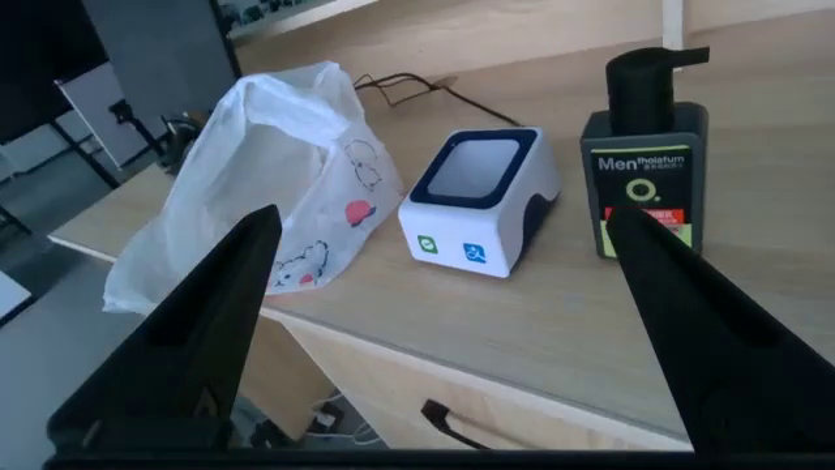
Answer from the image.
estimated width of the white barcode scanner box: 10.3 cm
the white shopping bag z-depth: 59.7 cm
the dark pump bottle distance from viewpoint: 22.6 cm
camera depth of the white barcode scanner box: 30.8 cm
